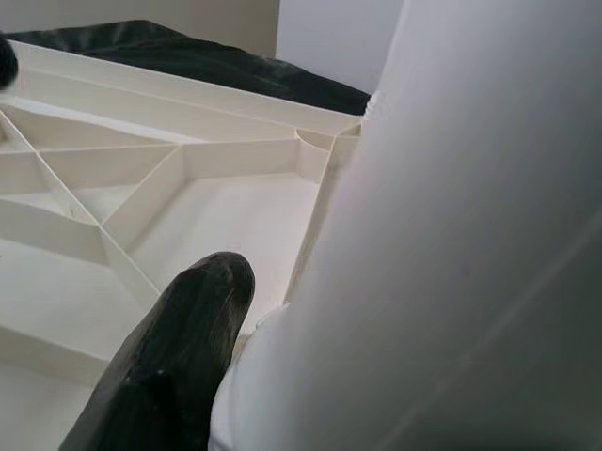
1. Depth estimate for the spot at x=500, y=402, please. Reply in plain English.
The depth is 5.7 cm.
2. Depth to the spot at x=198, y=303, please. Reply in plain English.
It's about 6.7 cm away.
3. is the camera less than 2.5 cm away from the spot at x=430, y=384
no
